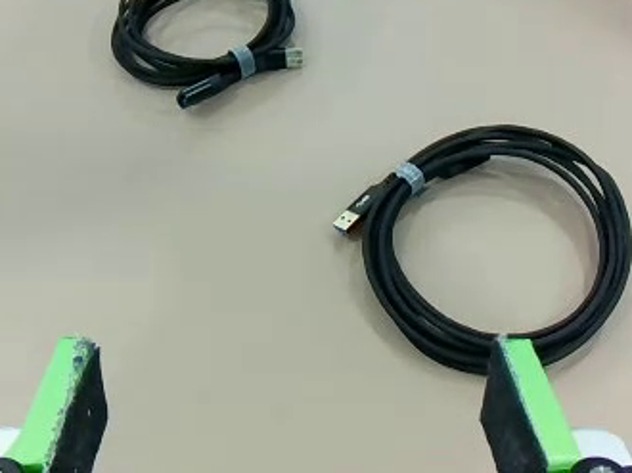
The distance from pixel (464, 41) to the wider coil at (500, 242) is 17.1 centimeters.
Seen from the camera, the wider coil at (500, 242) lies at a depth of 38.8 centimeters.
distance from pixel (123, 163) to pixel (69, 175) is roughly 3.7 centimeters
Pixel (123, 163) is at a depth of 42.9 centimeters.
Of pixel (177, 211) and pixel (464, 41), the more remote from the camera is pixel (464, 41).
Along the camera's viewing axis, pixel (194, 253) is 39.1 centimeters out.
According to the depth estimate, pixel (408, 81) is 46.0 centimeters from the camera.
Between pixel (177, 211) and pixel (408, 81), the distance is 18.0 centimeters.
